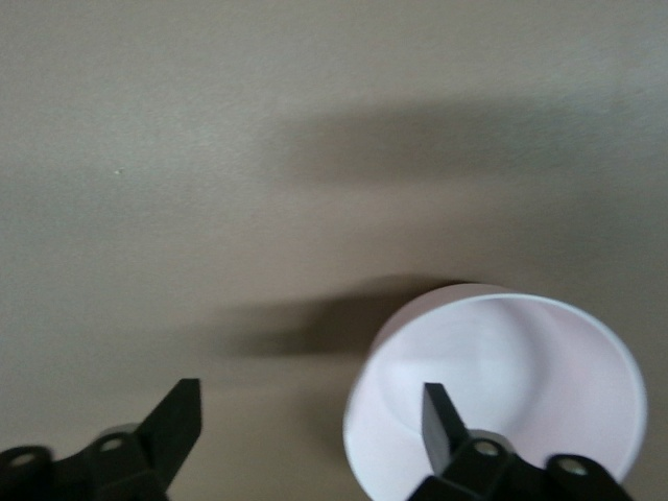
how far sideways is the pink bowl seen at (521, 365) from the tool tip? right by 10.1 cm
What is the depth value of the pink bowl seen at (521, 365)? around 19.7 cm
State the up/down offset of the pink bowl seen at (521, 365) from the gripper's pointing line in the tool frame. up by 0.5 cm
